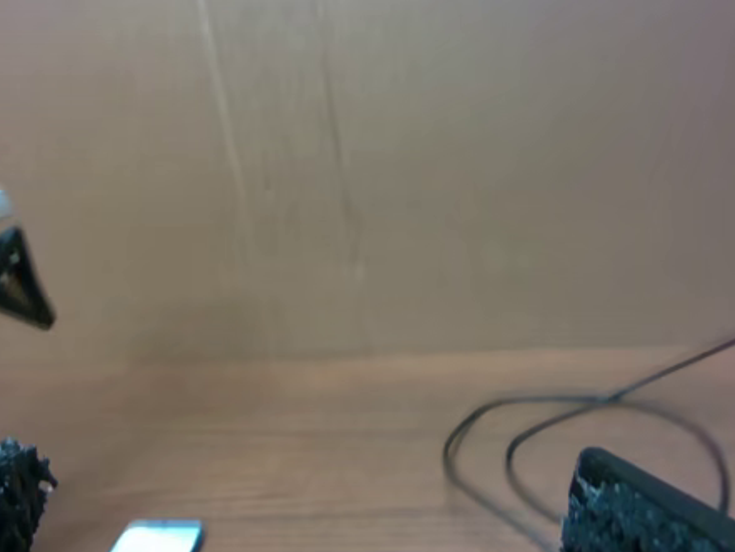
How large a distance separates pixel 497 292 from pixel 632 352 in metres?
0.152

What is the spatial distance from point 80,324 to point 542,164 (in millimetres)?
681

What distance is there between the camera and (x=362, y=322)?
688mm

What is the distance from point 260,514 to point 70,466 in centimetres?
25.2

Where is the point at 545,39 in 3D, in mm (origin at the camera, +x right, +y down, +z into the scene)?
(172, -231, 544)

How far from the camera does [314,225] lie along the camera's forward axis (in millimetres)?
659

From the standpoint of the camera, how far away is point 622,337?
2.058 ft

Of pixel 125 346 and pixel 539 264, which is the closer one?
pixel 539 264

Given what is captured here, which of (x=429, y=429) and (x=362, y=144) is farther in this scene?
(x=362, y=144)

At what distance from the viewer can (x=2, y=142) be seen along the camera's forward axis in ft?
2.332

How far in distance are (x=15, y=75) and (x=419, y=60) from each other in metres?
0.533

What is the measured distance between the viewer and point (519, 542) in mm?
394

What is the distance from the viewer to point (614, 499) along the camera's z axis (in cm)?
8.7

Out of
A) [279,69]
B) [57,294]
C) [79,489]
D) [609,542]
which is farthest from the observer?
[57,294]

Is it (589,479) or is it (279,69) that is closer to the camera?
(589,479)

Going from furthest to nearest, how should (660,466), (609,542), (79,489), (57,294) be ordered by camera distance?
(57,294) > (79,489) > (660,466) > (609,542)

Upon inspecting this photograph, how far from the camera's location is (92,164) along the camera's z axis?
693 millimetres

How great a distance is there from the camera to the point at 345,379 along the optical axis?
65.1cm

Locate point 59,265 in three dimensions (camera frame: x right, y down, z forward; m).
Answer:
(-0.461, -0.015, 0.762)

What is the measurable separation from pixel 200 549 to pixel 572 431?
335mm

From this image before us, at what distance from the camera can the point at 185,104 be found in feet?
2.096

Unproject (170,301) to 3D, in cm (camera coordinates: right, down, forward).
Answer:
(-27.9, 3.5, 74.0)

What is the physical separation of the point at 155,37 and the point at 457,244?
0.431 m
